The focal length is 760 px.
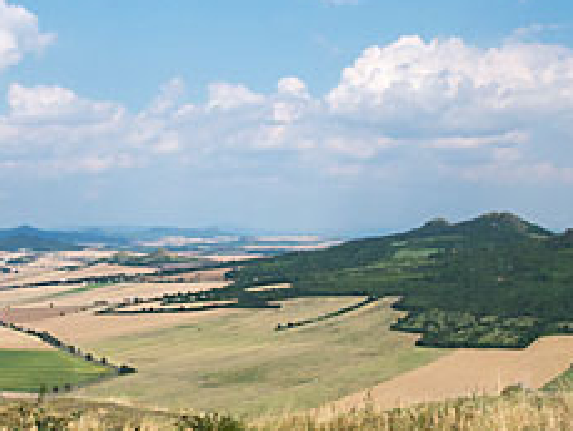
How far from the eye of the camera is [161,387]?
75.3 m

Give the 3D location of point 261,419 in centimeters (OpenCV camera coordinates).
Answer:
(-63, 470, 1735)

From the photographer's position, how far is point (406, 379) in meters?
74.3

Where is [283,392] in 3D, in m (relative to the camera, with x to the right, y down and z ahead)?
(-0.47, 16.55, 70.75)

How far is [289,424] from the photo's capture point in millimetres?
15715

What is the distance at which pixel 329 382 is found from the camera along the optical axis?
7650 cm

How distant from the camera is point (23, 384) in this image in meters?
75.5

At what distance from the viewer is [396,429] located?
13.6m

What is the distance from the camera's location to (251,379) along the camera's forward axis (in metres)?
78.4

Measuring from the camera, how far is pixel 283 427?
15652 mm

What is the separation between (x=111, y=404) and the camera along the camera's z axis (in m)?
26.6
